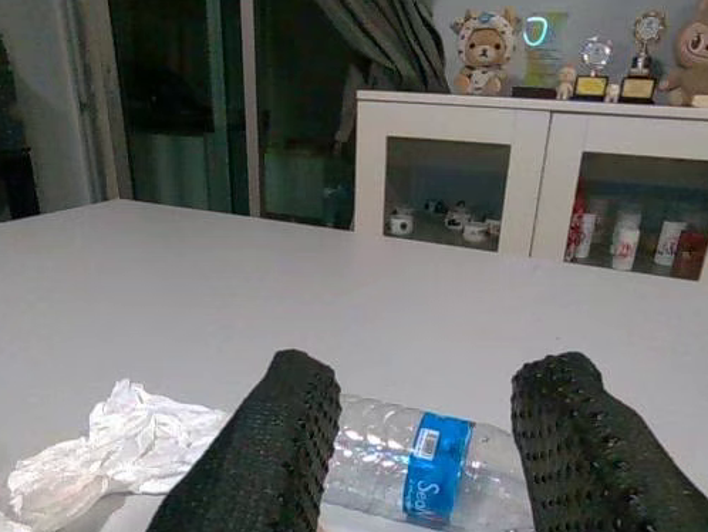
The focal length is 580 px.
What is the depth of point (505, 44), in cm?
115.4
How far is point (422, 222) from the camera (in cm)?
113.2
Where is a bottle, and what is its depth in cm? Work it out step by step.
Pixel: (408, 464)
Endpoints: (425, 525), (449, 417)
Apparent size = sqrt((449 - 425)^2 + (525 - 417)^2) = 111 px
Real size ≈ 5.0 cm
Distance = focal length * real size / apparent size = 580 * 5.0 / 111 = 26.1 cm
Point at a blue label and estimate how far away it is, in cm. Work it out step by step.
Pixel: (444, 435)
Endpoints: (422, 519), (448, 417)
Apparent size = sqrt((448 - 422)^2 + (519 - 417)^2) = 105 px
Real size ≈ 4.8 cm
Distance = focal length * real size / apparent size = 580 * 4.8 / 105 = 26.5 cm
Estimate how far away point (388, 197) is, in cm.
111.9
